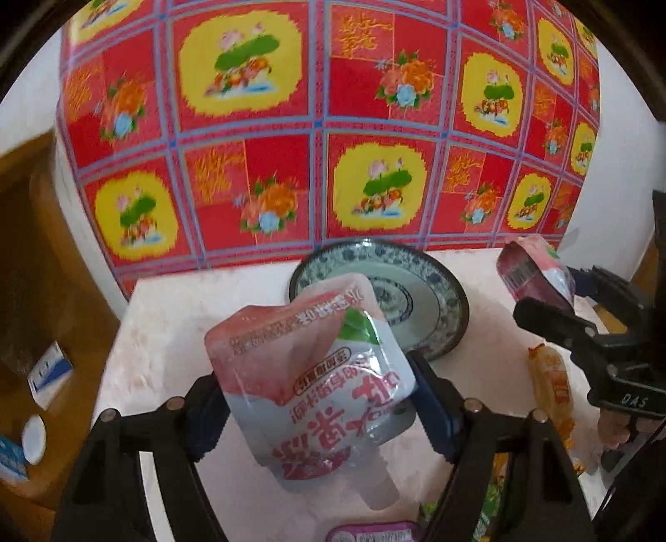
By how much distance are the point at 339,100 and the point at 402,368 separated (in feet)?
0.773

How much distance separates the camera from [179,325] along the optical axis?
21.7 centimetres

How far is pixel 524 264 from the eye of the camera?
0.106m

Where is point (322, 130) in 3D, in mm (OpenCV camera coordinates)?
(0, -151, 218)

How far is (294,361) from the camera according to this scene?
0.086 metres

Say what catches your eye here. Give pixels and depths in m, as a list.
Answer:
- pink-and-white spouted jelly pouch [310, 375]: 0.085 m

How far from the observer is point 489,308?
0.239 m

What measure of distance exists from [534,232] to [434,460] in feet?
1.516

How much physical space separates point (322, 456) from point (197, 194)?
261 mm

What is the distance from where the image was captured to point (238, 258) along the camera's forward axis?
29.9cm

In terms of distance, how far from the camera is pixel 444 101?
8.02 inches

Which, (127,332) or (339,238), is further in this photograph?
(339,238)

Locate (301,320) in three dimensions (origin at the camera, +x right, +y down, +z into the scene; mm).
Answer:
(-8, 13, 91)

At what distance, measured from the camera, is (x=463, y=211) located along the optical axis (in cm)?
30.7

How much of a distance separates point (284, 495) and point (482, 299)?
26.9 centimetres

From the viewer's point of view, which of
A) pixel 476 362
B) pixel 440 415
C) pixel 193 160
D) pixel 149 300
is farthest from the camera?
pixel 149 300

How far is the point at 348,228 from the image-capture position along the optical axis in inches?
11.82

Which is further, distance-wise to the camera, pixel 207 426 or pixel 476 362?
pixel 476 362
